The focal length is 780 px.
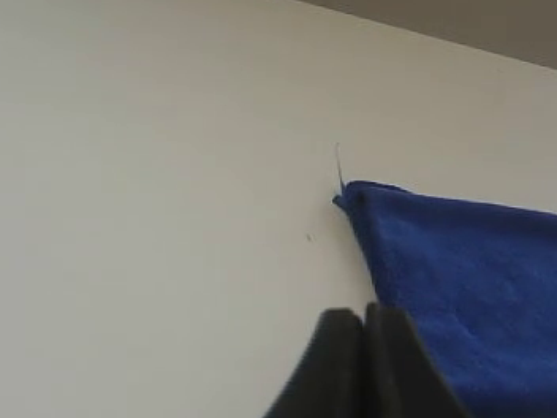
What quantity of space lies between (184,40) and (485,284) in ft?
0.98

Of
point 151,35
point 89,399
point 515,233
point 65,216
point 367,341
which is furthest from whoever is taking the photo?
point 151,35

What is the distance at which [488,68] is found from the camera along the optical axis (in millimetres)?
739

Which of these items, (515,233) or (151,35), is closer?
(515,233)

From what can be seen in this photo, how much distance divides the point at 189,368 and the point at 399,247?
5.97 inches

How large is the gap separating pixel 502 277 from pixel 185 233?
18.2 cm

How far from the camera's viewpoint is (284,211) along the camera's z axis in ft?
1.48

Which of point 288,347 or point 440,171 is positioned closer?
point 288,347

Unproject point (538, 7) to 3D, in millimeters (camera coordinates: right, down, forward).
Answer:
(370, -287, 1067)

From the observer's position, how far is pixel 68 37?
541 millimetres

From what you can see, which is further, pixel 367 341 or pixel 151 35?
pixel 151 35

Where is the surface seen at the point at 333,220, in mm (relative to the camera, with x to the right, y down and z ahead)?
(32, 7, 457)

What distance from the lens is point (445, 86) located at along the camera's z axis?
67.6 cm

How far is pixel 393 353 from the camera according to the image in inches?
3.95

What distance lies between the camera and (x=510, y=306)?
426 mm

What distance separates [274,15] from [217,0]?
0.05 meters

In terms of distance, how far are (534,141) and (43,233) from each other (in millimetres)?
416

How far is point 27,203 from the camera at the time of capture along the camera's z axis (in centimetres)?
39.1

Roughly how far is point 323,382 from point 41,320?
26.3 centimetres

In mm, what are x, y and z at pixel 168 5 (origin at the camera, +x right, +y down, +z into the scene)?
(-89, -166, 639)

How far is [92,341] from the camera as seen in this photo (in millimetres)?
334

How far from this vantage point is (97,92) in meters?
0.49

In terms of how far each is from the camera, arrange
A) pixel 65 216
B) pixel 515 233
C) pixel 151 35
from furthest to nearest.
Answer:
pixel 151 35, pixel 515 233, pixel 65 216
